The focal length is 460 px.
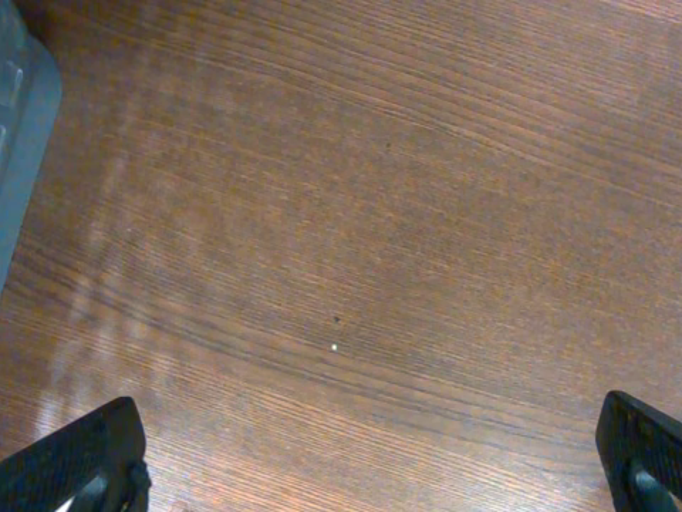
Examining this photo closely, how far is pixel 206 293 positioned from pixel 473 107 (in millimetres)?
195

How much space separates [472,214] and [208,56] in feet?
0.615

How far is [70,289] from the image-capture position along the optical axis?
0.951 feet

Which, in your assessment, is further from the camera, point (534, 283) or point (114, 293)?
point (114, 293)

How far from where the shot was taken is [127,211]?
288mm

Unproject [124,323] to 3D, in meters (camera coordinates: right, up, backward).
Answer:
(-0.130, -0.041, -0.286)

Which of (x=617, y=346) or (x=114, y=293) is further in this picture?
(x=114, y=293)

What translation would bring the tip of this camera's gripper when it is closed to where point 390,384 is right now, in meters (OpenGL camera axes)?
(0.023, -0.042, -0.175)

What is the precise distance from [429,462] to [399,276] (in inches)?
4.35

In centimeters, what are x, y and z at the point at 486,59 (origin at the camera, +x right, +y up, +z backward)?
(8.8, 11.9, -27.2)

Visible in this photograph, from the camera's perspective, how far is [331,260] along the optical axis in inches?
10.86

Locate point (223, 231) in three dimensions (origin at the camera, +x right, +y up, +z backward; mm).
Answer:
(-70, 15, -283)

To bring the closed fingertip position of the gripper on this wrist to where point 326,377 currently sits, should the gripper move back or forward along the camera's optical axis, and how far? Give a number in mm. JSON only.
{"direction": "forward", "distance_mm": 179}

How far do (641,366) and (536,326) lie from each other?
0.215 feet

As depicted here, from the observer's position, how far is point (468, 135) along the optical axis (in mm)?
271

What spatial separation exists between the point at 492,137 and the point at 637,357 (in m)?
0.155

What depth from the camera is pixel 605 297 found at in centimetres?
26.0

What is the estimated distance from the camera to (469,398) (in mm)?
265

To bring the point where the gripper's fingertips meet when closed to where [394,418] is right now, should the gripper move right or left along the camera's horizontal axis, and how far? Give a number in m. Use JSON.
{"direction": "right", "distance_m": 0.026}

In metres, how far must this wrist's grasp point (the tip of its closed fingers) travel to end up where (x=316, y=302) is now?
0.182

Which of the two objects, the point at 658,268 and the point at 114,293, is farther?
the point at 114,293

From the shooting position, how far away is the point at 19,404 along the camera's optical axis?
0.953 ft

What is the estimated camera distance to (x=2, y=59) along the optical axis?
24.2 cm

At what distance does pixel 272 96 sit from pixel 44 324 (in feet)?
0.641

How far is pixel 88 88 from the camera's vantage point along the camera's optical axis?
29.4 cm
